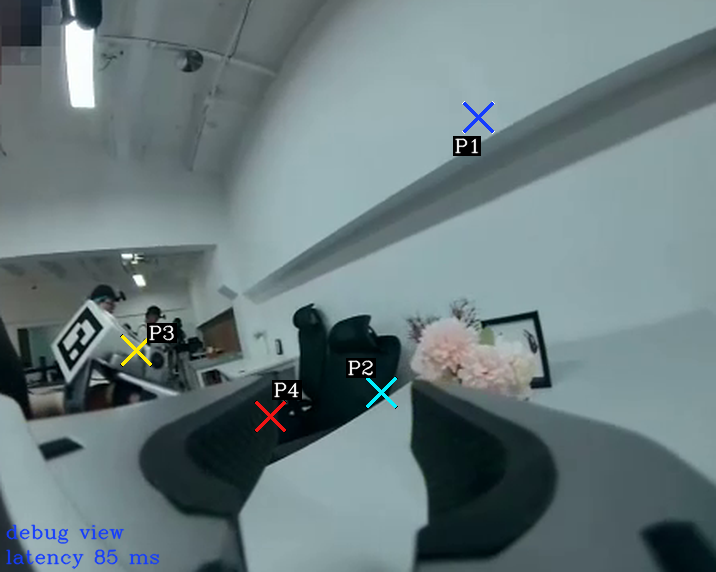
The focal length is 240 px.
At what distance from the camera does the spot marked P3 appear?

The spot marked P3 sits about 19.0cm away.

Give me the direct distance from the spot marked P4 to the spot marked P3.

Best guess: 21.8cm.

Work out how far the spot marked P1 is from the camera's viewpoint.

Roughly 65.3cm.

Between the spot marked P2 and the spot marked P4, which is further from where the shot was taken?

The spot marked P2 is the farther one.

